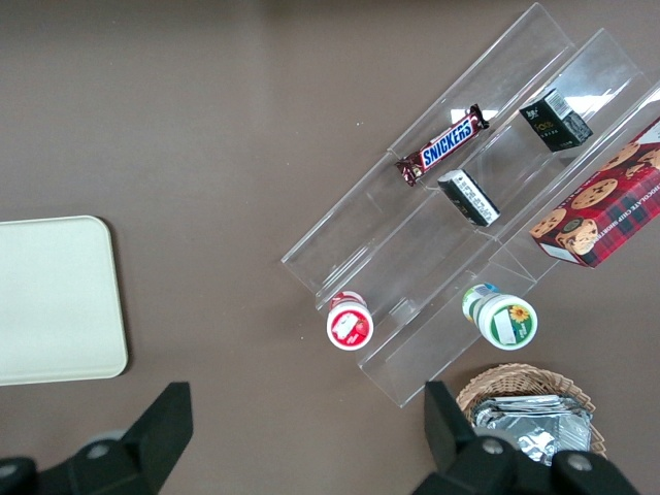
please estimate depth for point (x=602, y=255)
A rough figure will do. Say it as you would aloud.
Thirty-seven centimetres
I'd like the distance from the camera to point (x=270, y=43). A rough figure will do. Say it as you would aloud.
Fifty-eight centimetres
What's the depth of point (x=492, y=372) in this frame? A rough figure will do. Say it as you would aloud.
Sixty centimetres
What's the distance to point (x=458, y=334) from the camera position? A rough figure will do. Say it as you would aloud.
Fifty-six centimetres
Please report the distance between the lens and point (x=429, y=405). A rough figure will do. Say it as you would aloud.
Thirteen centimetres
